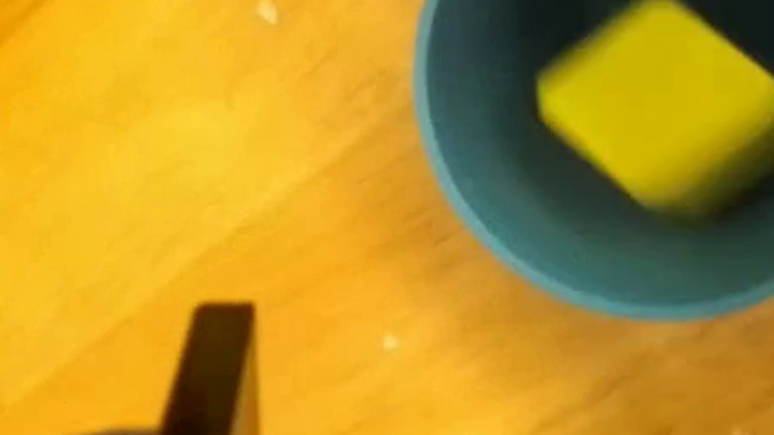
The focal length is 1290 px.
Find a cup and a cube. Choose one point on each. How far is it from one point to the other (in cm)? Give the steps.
Cup: at (484, 141), depth ≈ 23.9 cm
Cube: at (665, 95), depth ≈ 23.7 cm
Gap across the image ≈ 3.4 cm
Depth gap = 23.9 - 23.7 = 0.2 cm
Straight-line distance = √(gap across the image² + depth gap²) = √(3.4² + 0.2²) = 3.4 cm
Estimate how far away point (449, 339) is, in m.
0.325
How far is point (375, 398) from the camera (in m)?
0.338
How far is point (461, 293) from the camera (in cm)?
32.0
